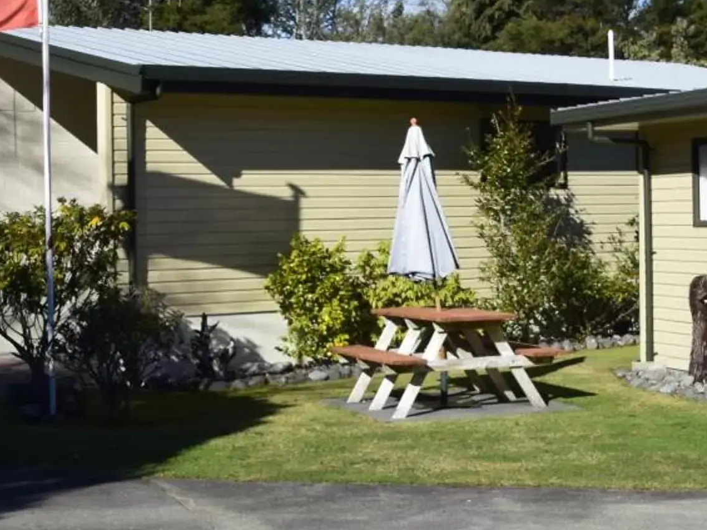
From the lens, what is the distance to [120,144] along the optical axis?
1530 cm

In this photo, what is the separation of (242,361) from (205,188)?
190cm

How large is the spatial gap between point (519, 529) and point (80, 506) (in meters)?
2.75

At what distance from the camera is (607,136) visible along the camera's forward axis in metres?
15.7

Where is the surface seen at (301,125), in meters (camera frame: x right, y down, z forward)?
(-0.58, -1.56, 16.09)

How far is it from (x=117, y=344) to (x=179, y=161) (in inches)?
128

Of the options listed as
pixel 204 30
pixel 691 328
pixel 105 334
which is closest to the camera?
pixel 105 334

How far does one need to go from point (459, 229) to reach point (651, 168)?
2701mm

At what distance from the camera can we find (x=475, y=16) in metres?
41.6

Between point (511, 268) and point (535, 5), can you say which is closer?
point (511, 268)

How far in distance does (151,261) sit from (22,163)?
327 cm

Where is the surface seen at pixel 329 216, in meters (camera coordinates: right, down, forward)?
(-0.27, -0.54, 16.18)

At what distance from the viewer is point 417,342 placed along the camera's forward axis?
1321 cm

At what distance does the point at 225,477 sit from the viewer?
9953mm

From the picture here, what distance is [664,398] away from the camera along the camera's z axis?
45.2 feet

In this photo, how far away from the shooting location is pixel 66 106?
1778cm

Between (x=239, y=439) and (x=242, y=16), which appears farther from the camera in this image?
(x=242, y=16)

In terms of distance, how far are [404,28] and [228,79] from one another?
3025 centimetres

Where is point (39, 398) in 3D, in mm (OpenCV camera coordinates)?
(-2831, 1205, 13072)

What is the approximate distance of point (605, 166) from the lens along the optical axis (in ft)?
59.9

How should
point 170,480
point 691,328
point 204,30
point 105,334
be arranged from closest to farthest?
1. point 170,480
2. point 105,334
3. point 691,328
4. point 204,30

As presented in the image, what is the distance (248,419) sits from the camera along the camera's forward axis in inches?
501

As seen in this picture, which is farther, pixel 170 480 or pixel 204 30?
pixel 204 30
